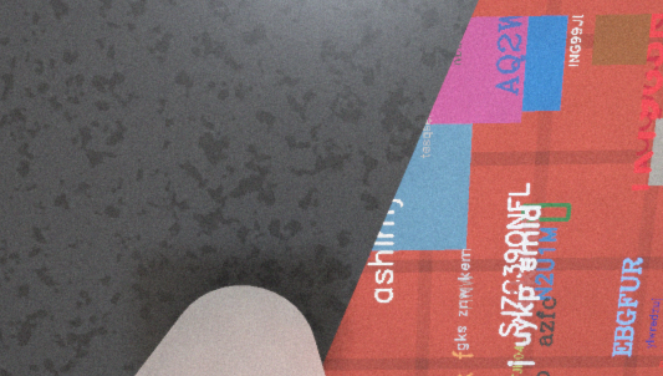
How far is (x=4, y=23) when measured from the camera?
195mm

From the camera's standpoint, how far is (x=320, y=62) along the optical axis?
0.202 metres

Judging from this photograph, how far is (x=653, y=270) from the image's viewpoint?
0.734ft

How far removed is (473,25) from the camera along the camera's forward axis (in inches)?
7.95

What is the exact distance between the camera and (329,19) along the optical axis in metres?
0.199

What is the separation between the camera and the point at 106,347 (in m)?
0.221

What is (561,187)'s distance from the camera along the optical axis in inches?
8.48

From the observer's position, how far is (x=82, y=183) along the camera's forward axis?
20.8cm

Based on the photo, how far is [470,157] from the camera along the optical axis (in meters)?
0.212
